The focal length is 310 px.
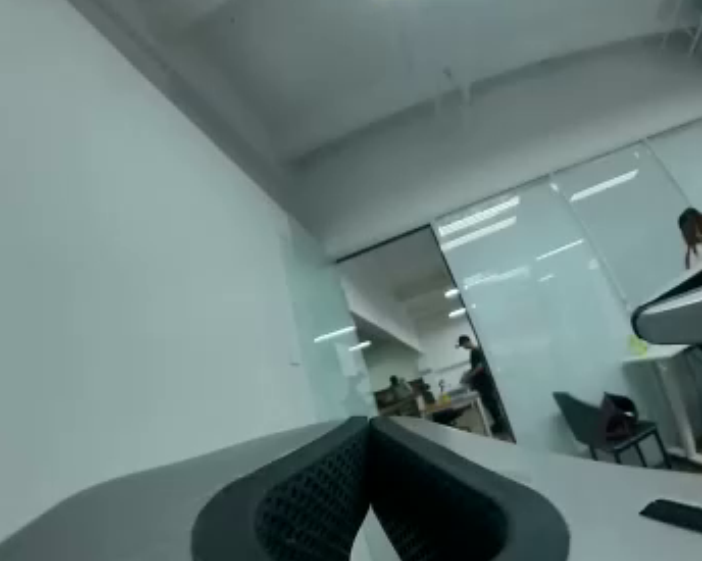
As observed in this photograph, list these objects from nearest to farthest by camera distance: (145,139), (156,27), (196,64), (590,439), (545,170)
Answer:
1. (145,139)
2. (156,27)
3. (590,439)
4. (196,64)
5. (545,170)

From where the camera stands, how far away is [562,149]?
2291 mm

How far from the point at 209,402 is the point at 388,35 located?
2567mm

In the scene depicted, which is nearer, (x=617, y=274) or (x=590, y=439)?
(x=590, y=439)

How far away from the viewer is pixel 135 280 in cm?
80.8

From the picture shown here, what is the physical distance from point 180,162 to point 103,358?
0.898 meters

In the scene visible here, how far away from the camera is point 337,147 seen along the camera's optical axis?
3.019m

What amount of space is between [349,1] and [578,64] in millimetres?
2595

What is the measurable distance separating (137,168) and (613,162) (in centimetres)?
339.4

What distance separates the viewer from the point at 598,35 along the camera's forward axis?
1.995 metres

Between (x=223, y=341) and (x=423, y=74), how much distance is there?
257.5 cm

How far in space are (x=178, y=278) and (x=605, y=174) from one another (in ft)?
10.436

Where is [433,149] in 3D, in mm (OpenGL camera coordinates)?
(766, 1215, -2674)

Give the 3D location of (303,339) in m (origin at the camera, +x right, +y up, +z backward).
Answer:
(-0.268, -0.333, -1.708)

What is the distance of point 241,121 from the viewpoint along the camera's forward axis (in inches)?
83.72

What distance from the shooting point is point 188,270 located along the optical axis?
1048 mm

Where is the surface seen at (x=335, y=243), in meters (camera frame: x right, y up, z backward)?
(-0.136, 0.326, -2.719)

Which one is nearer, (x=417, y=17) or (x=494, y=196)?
(x=417, y=17)

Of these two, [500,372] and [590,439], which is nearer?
[590,439]

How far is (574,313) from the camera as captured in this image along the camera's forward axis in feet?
6.484

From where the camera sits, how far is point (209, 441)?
0.849 m

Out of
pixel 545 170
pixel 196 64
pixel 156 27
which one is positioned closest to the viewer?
pixel 156 27

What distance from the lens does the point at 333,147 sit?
3.033 metres
